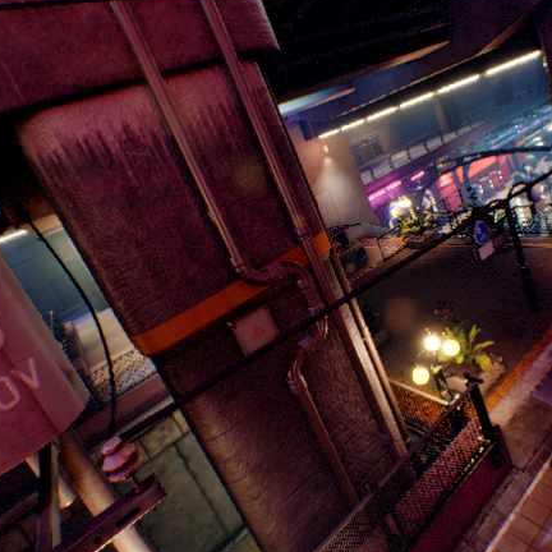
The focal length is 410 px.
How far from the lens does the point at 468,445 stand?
667 cm

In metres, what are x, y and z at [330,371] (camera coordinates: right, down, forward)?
(0.94, 1.58, 6.91)

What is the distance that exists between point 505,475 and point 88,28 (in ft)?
29.8

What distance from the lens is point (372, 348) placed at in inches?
310

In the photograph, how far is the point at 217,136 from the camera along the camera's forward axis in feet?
18.7

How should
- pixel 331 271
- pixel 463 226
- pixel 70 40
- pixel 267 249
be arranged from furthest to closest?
pixel 331 271, pixel 267 249, pixel 70 40, pixel 463 226

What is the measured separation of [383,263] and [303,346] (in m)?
12.8

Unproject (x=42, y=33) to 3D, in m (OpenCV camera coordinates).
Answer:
(-2.52, -2.67, 4.67)

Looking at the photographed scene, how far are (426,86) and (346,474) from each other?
1594cm

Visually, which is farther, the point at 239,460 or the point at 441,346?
the point at 441,346

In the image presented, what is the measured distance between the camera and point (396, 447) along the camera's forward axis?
23.9 feet

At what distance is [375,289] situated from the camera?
16018mm

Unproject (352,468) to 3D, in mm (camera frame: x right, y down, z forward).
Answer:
(1364, 3336, 7269)

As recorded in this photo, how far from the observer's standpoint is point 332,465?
669cm

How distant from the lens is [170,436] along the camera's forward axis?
1514 cm

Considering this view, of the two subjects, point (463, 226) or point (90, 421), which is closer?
point (463, 226)

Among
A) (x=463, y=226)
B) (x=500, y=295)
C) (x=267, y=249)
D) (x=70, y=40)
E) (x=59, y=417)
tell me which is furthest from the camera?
(x=500, y=295)

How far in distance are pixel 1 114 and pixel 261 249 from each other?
333cm

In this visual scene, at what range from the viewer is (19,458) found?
2398 mm

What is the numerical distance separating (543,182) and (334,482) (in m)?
39.3

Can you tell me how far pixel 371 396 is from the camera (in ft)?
22.8

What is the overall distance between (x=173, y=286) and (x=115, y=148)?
184 centimetres

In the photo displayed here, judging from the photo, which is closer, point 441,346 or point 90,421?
point 441,346
